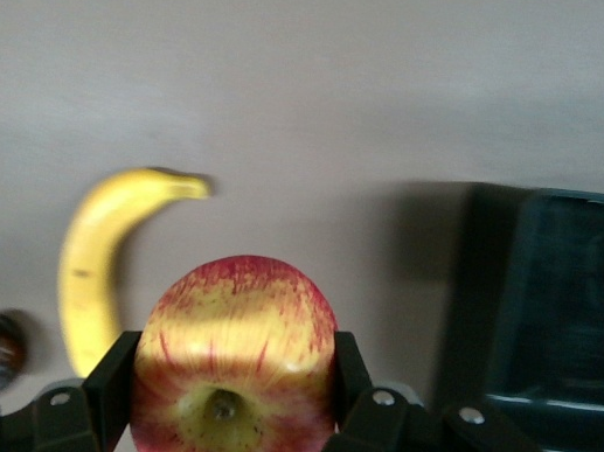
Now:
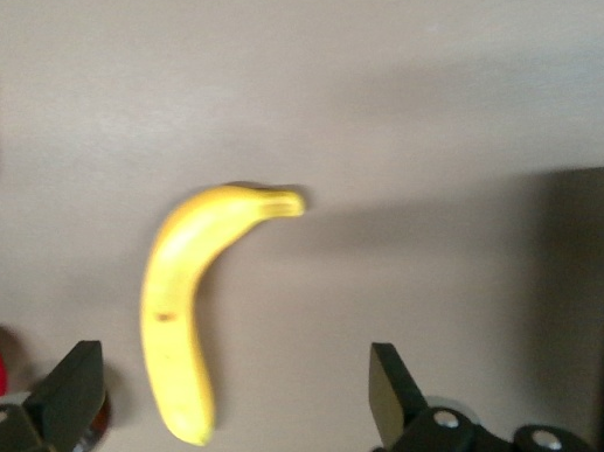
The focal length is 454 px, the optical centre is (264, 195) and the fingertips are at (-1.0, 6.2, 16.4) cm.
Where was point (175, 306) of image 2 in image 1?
[90, 265]
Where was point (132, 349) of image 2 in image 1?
[53, 303]
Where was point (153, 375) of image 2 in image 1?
[67, 323]
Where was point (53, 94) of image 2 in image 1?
[3, 76]
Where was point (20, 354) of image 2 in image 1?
out of view
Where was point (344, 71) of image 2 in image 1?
[251, 86]
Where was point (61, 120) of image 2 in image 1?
[8, 100]
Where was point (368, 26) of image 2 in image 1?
[273, 52]
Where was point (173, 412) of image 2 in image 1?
[80, 357]
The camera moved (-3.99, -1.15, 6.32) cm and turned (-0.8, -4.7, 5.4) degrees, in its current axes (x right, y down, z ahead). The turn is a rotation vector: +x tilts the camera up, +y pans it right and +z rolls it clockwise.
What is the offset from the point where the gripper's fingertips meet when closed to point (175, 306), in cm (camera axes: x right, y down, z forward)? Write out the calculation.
Match in image 1: (90, 265)
Lens distortion: small
Without the rotation = (90, 265) rotated by (0.8, 4.7, -5.4) degrees = (139, 271)
Parallax in x = 139 - 175 = -36 px
Pixels from centre = 139 - 264 = -125 px
Depth = (focal length · move right - pixels from centre · move ahead) / parallax = (454 · (-3.99) - (-125) · 6.32) / (-36) = (-1811.46 - (-790)) / (-36) = -1021.46 / (-36) = 28.4 cm
Right of the camera = (x - centre x) · depth / focal length = (175 - 264) · 28.4 / 454 = -5.6 cm
Down from the camera = (y - centre y) · depth / focal length = (306 - 195) · 28.4 / 454 = 6.9 cm
Offset = (right, down, depth) - fingertips = (-5.6, 6.9, 28.4) - (-1.0, 6.2, 16.4) = (-4.6, 0.7, 12.0) cm
Between the fingers? no
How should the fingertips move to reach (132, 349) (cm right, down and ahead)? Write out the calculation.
Match in image 1: (53, 303)
Lens distortion: small
Without the rotation = (53, 303) rotated by (0.8, 4.7, -5.4) degrees = (108, 310)
Parallax in y = 310 - 349 = -39 px
Pixels from centre = 310 - 195 = 115 px
Depth = (focal length · move down - pixels from centre · move ahead) / parallax = (454 · (-1.15) - 115 · 6.32) / (-39) = (-522.1 - 726.8) / (-39) = -1248.9 / (-39) = 32.0 cm
Right of the camera = (x - centre x) · depth / focal length = (132 - 264) · 32.0 / 454 = -9.3 cm
Down from the camera = (y - centre y) · depth / focal length = (349 - 195) · 32.0 / 454 = 10.9 cm
Offset = (right, down, depth) - fingertips = (-9.3, 10.9, 32.0) - (-1.0, 6.2, 16.4) = (-8.3, 4.7, 15.6) cm
Between the fingers? no
